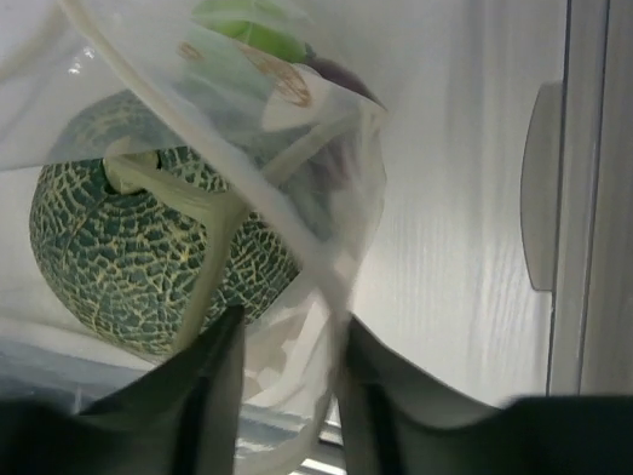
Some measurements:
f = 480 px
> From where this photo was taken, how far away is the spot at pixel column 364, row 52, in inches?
12.0
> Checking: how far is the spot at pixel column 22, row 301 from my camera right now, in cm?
49.9
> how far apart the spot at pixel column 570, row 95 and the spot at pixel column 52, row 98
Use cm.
40.2
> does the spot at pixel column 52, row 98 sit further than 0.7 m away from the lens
No.
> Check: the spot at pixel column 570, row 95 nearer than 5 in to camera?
No.
